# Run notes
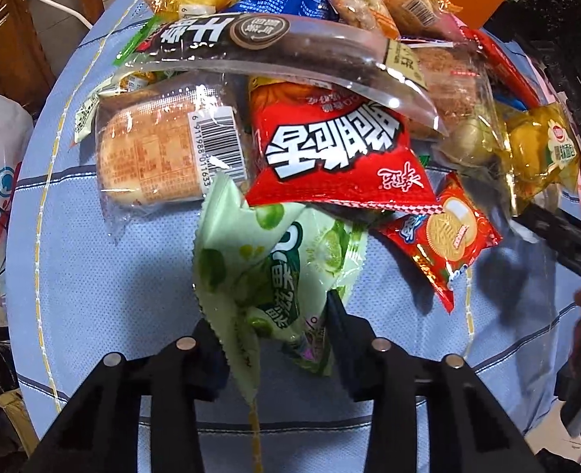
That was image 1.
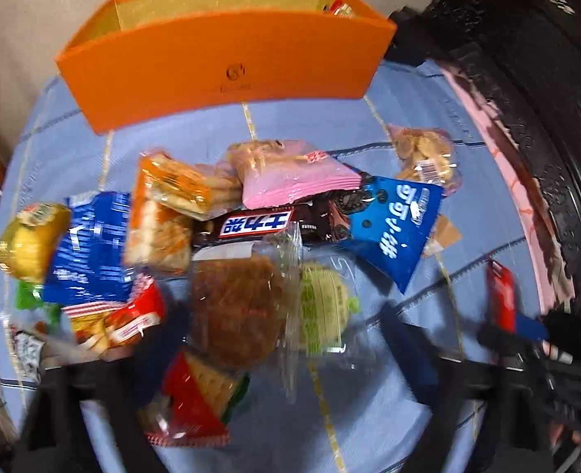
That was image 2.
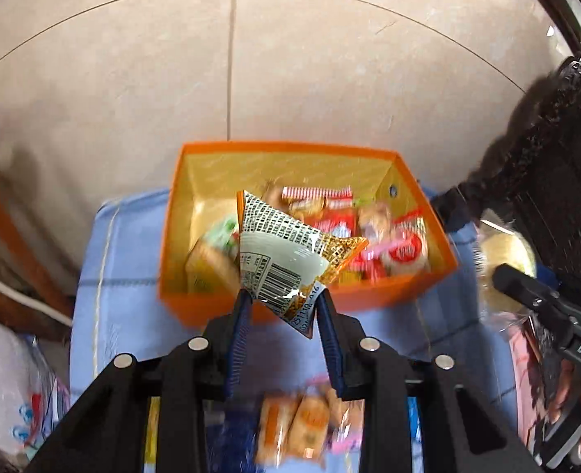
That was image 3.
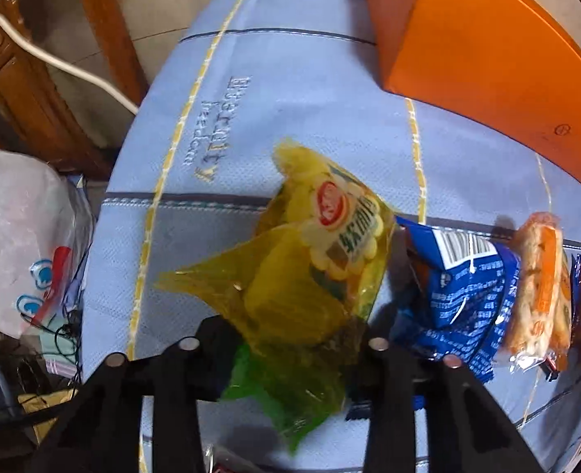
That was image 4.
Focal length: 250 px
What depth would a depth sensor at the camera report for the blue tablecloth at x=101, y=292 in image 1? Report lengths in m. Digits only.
0.114

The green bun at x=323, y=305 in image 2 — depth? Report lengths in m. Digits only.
0.153

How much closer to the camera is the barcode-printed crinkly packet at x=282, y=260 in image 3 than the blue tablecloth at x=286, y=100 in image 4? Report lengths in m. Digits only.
0.045

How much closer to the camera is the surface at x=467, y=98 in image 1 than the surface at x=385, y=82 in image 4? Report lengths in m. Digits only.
0.043

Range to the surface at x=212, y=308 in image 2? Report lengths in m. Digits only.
0.139

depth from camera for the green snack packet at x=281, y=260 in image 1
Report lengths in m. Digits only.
0.101

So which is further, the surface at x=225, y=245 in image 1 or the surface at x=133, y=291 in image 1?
surface at x=133, y=291 in image 1

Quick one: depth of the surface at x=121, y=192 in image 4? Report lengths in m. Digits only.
0.137

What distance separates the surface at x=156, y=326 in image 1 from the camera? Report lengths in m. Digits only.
0.116

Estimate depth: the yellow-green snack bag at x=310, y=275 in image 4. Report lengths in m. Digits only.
0.080

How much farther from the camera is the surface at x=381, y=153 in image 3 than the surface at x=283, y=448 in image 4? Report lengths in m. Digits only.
0.259

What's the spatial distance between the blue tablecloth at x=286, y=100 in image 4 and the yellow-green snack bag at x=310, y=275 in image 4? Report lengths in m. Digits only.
0.122

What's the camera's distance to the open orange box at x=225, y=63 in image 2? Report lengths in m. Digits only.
0.186

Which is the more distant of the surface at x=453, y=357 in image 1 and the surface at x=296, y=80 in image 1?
surface at x=296, y=80 in image 1

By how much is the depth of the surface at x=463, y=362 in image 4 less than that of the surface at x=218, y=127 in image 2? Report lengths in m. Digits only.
0.167

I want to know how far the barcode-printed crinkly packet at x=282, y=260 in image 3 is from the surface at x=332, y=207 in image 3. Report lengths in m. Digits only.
0.212

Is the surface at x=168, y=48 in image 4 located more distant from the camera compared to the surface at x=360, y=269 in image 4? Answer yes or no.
yes

